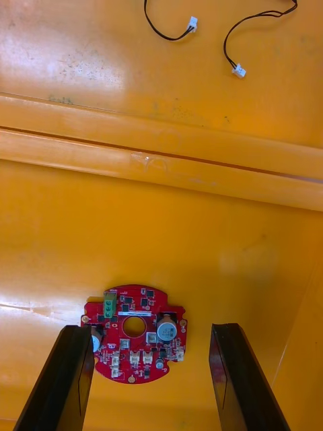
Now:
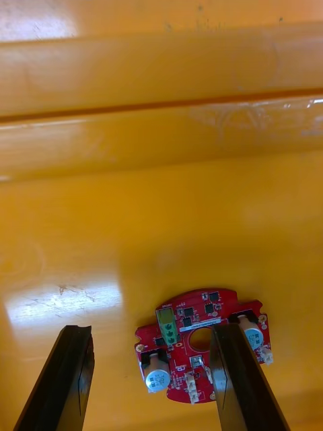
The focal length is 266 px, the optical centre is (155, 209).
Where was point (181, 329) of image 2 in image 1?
[119, 313]
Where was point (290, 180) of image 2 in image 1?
[219, 220]
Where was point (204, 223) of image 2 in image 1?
[154, 234]
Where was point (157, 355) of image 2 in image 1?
[95, 328]
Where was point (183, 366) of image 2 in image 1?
[113, 345]
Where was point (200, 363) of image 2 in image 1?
[127, 347]
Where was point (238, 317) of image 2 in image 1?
[164, 315]
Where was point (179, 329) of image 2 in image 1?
[117, 312]
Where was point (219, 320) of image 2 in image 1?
[150, 314]
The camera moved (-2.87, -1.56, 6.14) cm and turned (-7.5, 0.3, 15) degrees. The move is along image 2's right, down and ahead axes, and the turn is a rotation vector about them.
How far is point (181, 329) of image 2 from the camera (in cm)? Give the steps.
Same point in image 1: (119, 313)
Lens distortion: small
Without the rotation = (119, 313) rotated by (7.5, -0.3, -15) degrees = (142, 281)
Shift in y = 281 − 329 = -48 px
Pixels from centre = 281 − 209 = 72 px
Depth = (focal length × move down − pixels from centre × move ahead) / shift = (266 × (-1.56) − 72 × 6.14) / (-48) = (-414.96 − 442.08) / (-48) = -857.04 / (-48) = 17.9 cm
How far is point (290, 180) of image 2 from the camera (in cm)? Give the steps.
Same point in image 1: (219, 220)
Lens distortion: small
Without the rotation = (219, 220) rotated by (7.5, -0.3, -15) degrees = (214, 169)
Shift in x = 214 − 290 = -76 px
Pixels from centre = 214 − 155 = 59 px
Depth = (focal length × move right − pixels from centre × move ahead) / shift = (266 × (-2.87) − 59 × 6.14) / (-76) = (-763.42 − 362.26) / (-76) = -1125.68 / (-76) = 14.8 cm
